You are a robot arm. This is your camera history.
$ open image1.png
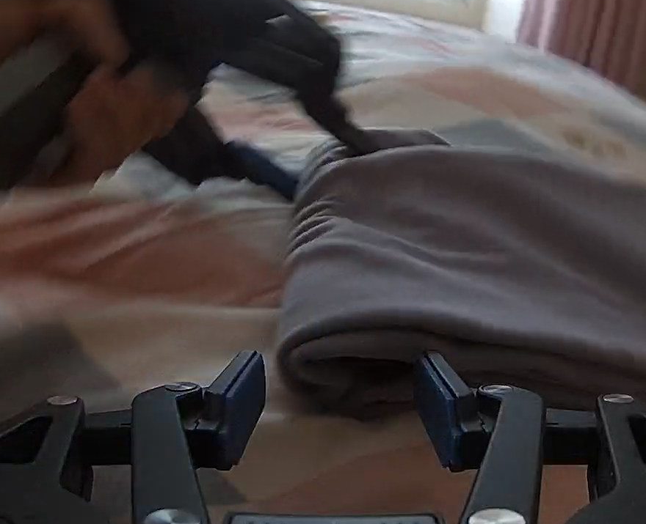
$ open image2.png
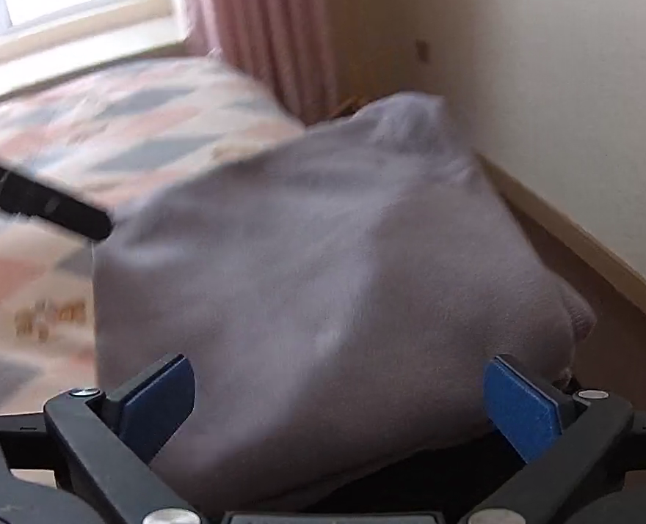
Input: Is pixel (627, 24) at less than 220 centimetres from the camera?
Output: Yes
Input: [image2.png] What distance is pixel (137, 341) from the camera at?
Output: The camera sees pixel (137, 341) at a depth of 18.9 centimetres.
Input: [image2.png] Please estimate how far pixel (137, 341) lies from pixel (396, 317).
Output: The actual distance between pixel (137, 341) and pixel (396, 317) is close to 9.2 centimetres.
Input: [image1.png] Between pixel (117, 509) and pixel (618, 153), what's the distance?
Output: A straight line from pixel (117, 509) to pixel (618, 153) would be 60.5 centimetres long.
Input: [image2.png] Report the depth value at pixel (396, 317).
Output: Pixel (396, 317) sits 17.7 centimetres from the camera.
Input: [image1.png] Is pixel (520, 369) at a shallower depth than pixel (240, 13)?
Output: Yes
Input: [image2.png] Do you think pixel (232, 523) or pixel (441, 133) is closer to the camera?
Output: Looking at pixel (232, 523) and pixel (441, 133), the camera sits closer to pixel (232, 523).
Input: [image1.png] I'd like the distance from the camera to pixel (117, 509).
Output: In camera coordinates, pixel (117, 509) has a depth of 13.4 centimetres.
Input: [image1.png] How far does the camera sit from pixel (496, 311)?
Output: Pixel (496, 311) sits 19.6 centimetres from the camera.
